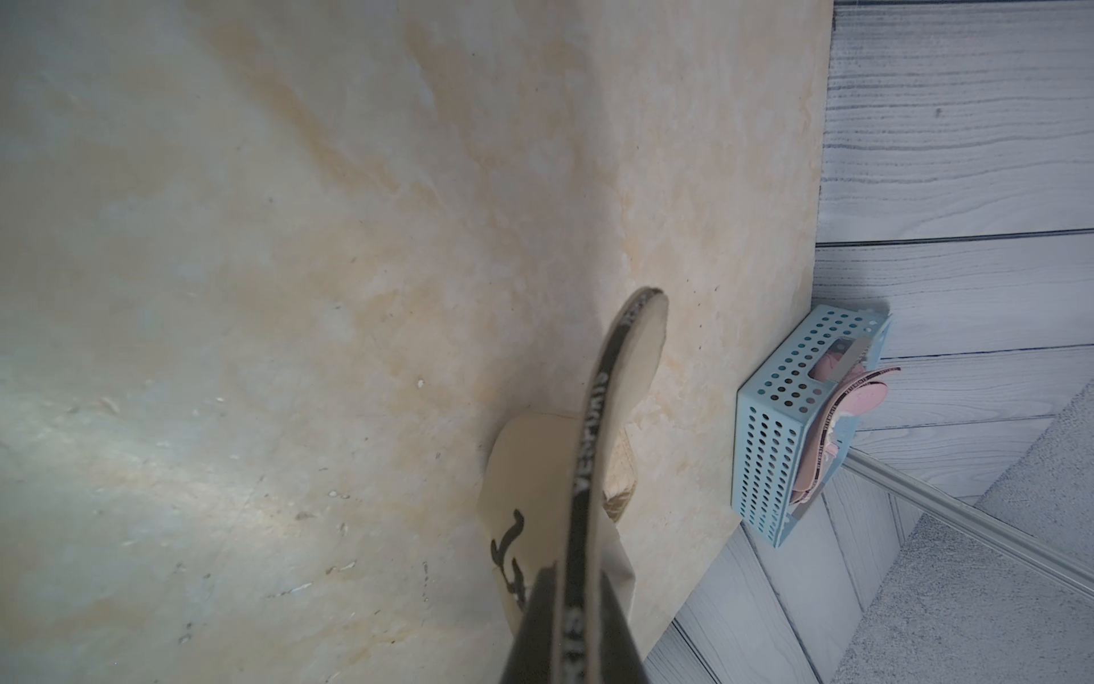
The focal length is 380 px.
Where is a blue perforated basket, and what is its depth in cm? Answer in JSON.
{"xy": [780, 397], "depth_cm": 41.2}
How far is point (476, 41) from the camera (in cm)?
14.7
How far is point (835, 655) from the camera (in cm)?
59.9
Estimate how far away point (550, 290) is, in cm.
21.7
